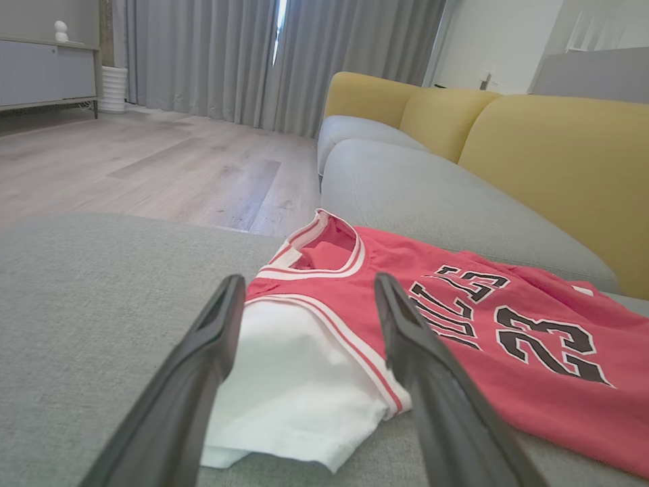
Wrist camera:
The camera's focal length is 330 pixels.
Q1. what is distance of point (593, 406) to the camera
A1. 0.2 meters

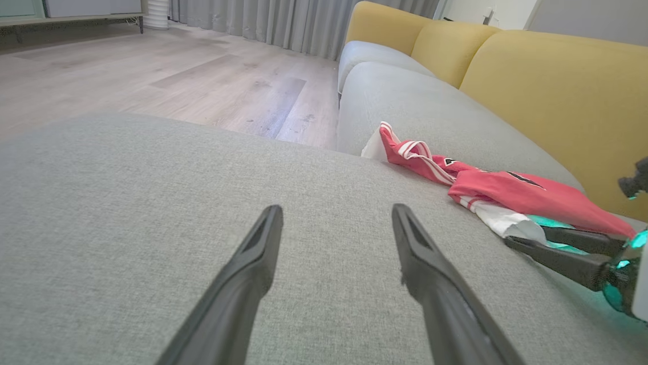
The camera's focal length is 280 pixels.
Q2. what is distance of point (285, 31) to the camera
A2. 3.3 meters

